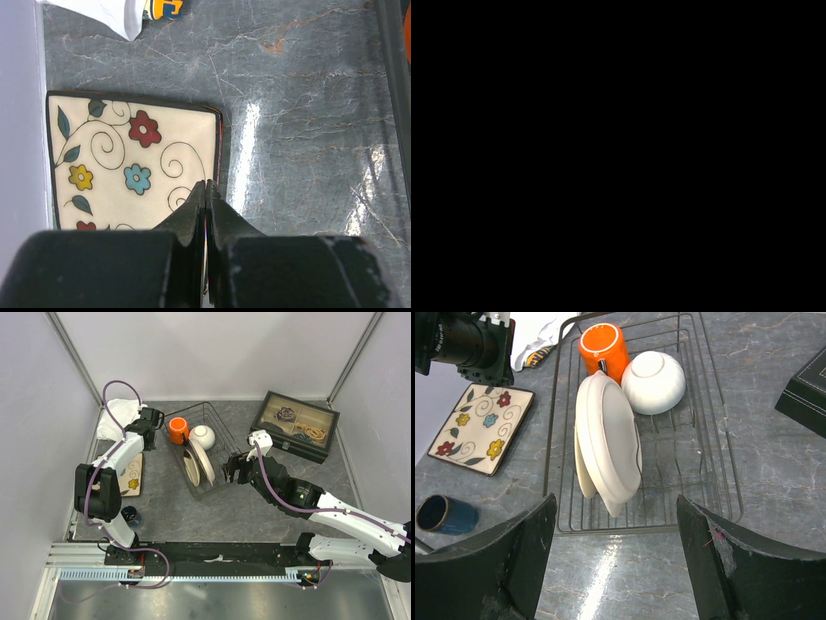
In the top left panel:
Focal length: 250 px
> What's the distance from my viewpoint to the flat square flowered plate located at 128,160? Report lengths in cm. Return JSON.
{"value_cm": 27.4}
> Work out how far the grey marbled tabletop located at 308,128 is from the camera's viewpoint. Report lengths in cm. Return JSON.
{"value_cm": 21.6}
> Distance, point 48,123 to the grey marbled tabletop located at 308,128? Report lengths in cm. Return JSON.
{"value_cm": 28.1}
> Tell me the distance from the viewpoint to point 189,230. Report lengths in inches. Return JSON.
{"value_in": 3.1}
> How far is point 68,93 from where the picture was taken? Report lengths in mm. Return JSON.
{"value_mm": 270}
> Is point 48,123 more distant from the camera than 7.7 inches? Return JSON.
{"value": true}
